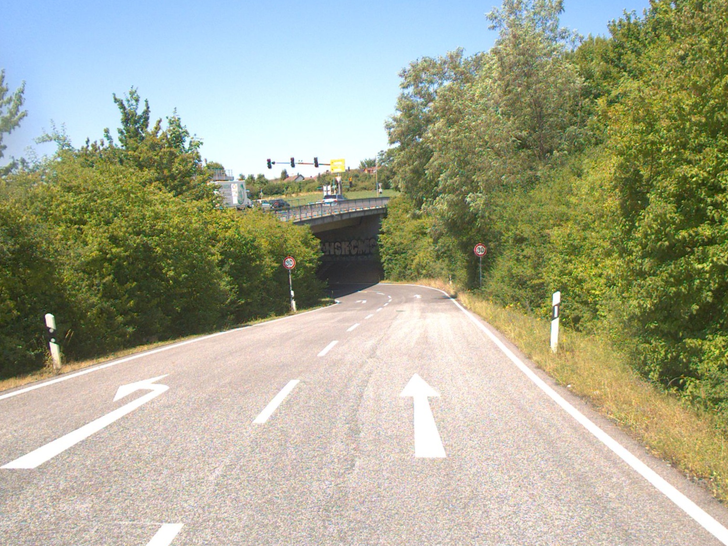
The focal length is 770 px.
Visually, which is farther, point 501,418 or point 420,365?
point 420,365

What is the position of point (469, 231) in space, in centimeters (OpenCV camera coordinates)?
(570, -212, 4145)

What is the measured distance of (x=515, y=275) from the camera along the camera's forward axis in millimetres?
22606

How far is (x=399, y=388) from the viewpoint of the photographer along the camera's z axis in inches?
388

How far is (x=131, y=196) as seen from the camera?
21298 millimetres

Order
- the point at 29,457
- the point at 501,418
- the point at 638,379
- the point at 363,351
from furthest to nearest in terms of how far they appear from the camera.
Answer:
1. the point at 363,351
2. the point at 638,379
3. the point at 501,418
4. the point at 29,457

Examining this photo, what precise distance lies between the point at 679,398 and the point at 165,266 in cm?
1413

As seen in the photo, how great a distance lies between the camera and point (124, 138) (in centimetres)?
3212

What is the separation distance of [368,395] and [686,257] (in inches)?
161

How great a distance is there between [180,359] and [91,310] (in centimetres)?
363

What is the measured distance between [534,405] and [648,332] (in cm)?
262

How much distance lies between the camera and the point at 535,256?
22.3m

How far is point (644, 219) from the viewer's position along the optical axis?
954cm

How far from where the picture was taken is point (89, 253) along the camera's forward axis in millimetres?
16216

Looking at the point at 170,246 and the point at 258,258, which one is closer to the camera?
the point at 170,246

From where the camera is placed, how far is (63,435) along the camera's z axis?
718 centimetres

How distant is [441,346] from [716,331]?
6327 millimetres

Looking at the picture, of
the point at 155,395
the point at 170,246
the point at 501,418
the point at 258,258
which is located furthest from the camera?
the point at 258,258

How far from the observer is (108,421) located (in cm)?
796

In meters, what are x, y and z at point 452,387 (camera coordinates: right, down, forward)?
(1.13, 1.40, 9.81)

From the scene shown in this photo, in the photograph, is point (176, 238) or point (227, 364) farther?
point (176, 238)

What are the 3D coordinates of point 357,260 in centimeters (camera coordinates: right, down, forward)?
(-61, -120, 7970)

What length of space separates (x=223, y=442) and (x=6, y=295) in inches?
310
